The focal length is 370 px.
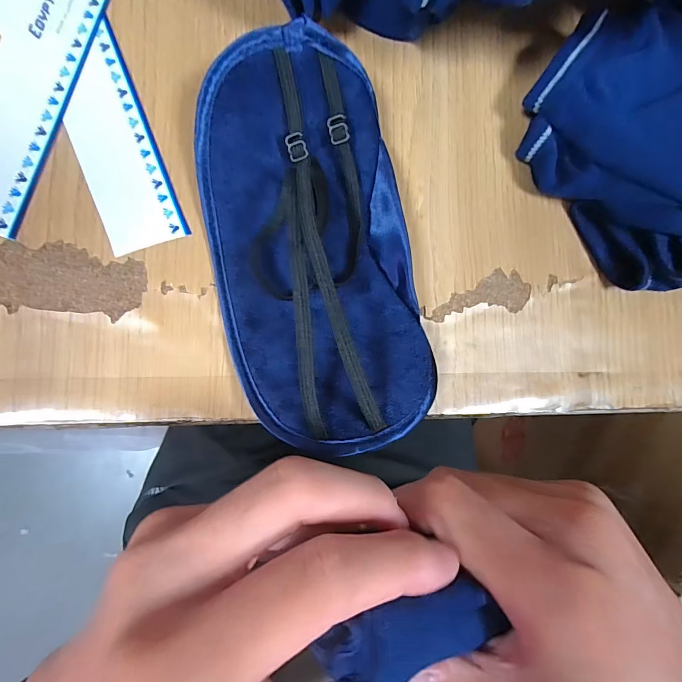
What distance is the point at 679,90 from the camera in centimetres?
18.0

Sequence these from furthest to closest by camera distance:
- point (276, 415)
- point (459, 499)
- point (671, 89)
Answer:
point (671, 89) > point (276, 415) > point (459, 499)

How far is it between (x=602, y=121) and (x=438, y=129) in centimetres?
7.8

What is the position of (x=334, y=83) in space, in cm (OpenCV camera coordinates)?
(-0.3, -11.4, 16.5)

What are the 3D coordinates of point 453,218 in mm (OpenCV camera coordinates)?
(59, -64, 196)

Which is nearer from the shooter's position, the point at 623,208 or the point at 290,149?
the point at 290,149

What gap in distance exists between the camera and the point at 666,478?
1.727ft

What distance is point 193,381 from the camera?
0.561 feet

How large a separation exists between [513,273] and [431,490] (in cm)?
12.8

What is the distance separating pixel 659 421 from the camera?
57.0cm

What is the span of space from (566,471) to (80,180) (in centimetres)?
76.7

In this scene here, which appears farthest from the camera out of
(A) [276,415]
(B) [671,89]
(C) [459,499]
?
(B) [671,89]

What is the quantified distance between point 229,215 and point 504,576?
0.571 feet

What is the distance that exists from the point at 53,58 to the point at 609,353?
310 millimetres

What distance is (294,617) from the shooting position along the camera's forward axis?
86 millimetres

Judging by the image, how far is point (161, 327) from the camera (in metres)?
0.170

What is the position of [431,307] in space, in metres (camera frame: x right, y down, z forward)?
(0.046, -0.017, 0.189)

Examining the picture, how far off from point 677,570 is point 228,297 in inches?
24.34

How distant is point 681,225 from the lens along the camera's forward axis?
0.184 metres

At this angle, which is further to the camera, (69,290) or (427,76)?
(427,76)

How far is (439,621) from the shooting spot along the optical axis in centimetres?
10.9

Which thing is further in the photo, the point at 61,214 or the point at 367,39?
the point at 367,39

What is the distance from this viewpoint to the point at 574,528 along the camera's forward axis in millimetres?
117
